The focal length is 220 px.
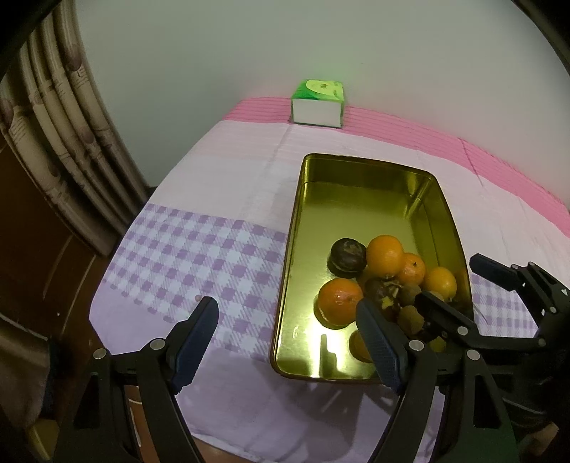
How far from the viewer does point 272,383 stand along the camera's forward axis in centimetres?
16.2

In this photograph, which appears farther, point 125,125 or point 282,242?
point 125,125

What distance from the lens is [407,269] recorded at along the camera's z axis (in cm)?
18.3

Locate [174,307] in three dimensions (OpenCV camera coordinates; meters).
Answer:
(-0.117, 0.070, 0.202)

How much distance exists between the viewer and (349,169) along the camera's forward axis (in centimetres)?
25.5

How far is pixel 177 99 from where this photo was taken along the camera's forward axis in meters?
0.511

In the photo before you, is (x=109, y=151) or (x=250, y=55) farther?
(x=109, y=151)

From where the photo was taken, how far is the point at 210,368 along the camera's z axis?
0.170 metres

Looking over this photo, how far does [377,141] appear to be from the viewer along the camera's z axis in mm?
345

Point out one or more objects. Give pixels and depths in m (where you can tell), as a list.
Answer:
- gold metal tray (295, 228)
- orange (440, 284): 0.169 m

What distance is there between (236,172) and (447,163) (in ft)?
1.272

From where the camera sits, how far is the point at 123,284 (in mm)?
215

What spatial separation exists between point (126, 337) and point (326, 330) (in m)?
0.218

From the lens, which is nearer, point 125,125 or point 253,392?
point 253,392

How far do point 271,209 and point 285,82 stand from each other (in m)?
0.375

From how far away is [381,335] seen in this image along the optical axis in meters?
0.081

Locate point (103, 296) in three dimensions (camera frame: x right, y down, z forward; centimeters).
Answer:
(-23.6, 7.2, 20.5)

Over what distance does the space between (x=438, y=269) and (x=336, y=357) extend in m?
0.130
